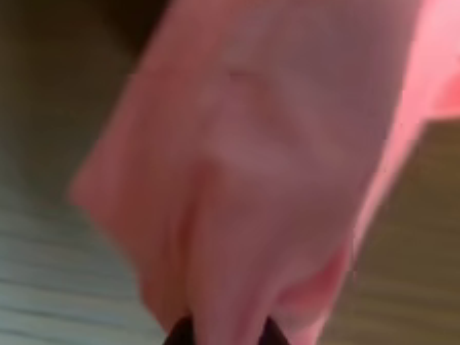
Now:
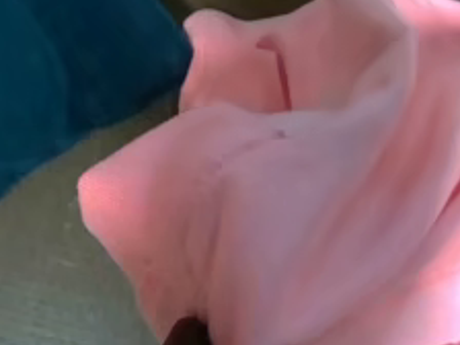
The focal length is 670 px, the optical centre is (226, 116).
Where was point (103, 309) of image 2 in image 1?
out of view
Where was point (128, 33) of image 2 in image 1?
out of view
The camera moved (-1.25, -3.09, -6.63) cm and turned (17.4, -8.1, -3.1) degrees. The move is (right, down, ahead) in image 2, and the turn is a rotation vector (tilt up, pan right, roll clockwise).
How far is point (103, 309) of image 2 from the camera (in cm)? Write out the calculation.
Same point in image 1: out of view, so can't triangulate
Depth by eye: about 26.0 cm
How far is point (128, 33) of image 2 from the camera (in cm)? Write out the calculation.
Same point in image 1: out of view, so can't triangulate
Depth by eye: about 23.3 cm
